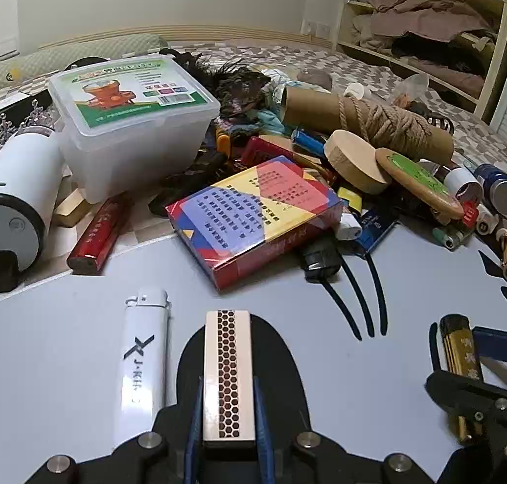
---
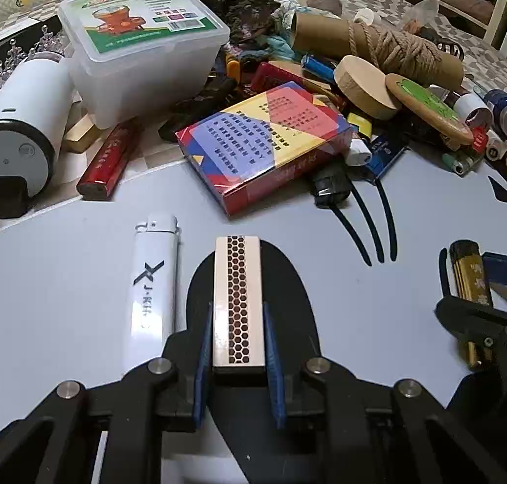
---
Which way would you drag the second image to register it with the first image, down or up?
Down
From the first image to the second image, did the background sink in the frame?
No
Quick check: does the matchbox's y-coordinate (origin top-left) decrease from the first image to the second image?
Yes
